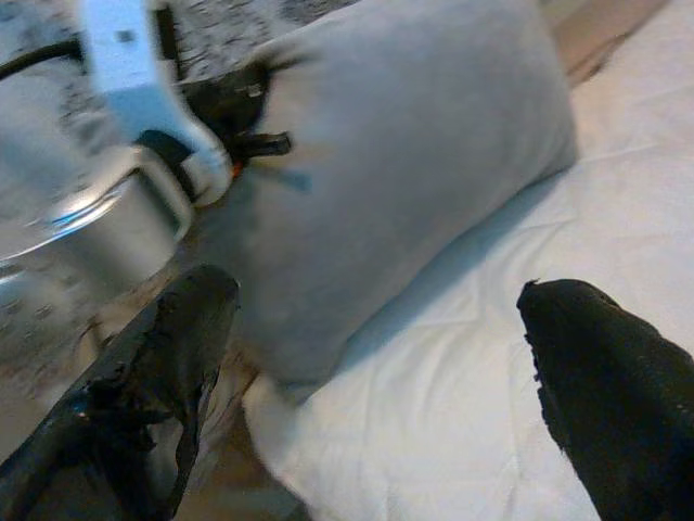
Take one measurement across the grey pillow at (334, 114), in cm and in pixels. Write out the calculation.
True span ≈ 20.5 cm
Edge pixels: (270, 41), (448, 243)
Span in the image = √((448 - 270)² + (243 - 41)²) = 269 px
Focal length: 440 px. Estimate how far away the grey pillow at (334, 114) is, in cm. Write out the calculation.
Distance = focal length · true span / span in the image = 440 · 20.5 / 269 = 33.5 cm
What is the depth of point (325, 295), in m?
0.32
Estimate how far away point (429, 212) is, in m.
0.34
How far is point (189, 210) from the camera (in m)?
0.25
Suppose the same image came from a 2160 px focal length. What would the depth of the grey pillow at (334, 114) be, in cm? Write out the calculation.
Distance = focal length · true span / span in the image = 2160 · 20.5 / 269 = 164.6 cm
